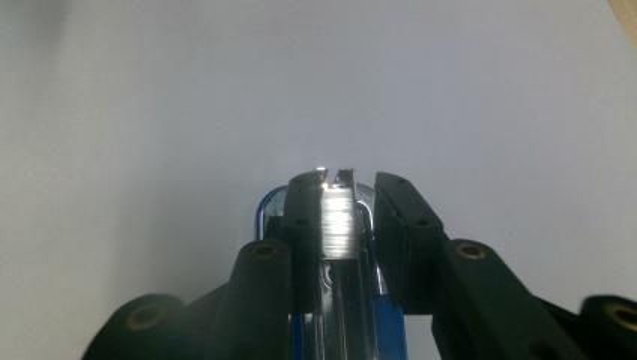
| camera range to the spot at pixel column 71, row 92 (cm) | 16.3 |
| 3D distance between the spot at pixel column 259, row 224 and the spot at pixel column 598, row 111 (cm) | 20.1 |
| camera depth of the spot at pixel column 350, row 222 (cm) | 9.4 |
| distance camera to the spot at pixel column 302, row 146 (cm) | 16.2 |
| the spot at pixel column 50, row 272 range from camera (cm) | 13.1 |
